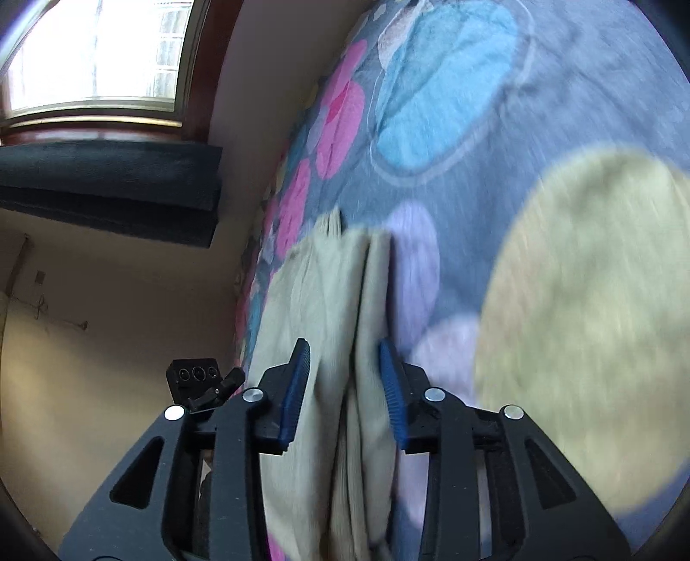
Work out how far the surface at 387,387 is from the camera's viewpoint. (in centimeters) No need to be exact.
10 centimeters
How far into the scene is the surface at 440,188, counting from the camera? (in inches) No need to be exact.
4 inches
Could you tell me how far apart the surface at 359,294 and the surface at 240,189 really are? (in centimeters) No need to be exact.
72 centimeters
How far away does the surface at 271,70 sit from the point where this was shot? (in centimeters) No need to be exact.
41 centimeters
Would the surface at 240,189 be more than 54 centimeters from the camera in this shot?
Yes
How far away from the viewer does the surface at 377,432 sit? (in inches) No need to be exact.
4 inches
